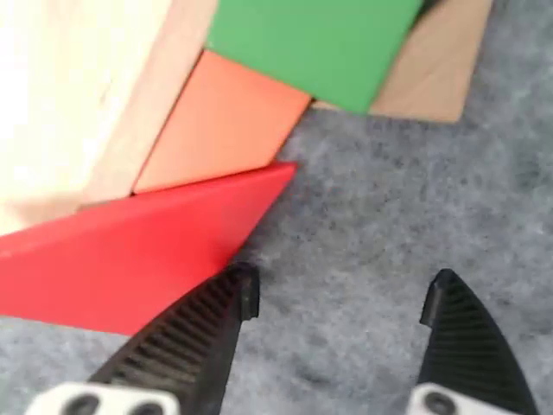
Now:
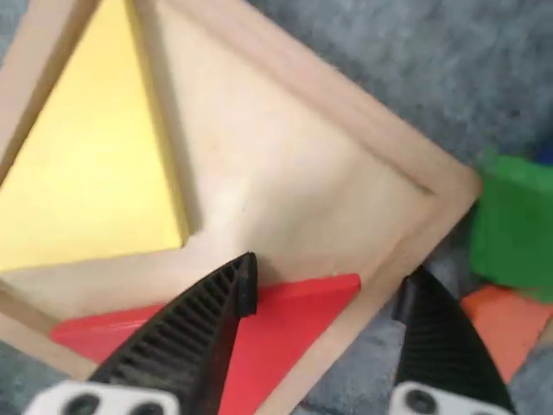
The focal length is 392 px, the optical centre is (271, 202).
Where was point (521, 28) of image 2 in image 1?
out of view
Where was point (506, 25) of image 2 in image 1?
out of view
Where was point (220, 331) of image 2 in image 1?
on the gripper
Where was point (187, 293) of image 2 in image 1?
on the gripper
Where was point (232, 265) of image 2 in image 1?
on the gripper
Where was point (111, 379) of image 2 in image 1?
on the gripper
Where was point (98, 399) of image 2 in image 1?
on the gripper
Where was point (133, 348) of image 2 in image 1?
on the gripper
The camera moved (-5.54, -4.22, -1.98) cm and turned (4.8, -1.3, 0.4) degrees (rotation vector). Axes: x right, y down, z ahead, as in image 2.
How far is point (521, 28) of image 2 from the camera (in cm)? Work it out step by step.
Match in image 1: out of view, so can't triangulate
Estimated depth ≈ 10.0 cm
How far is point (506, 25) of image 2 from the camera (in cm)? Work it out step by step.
Match in image 1: out of view, so can't triangulate
Estimated depth ≈ 10.0 cm
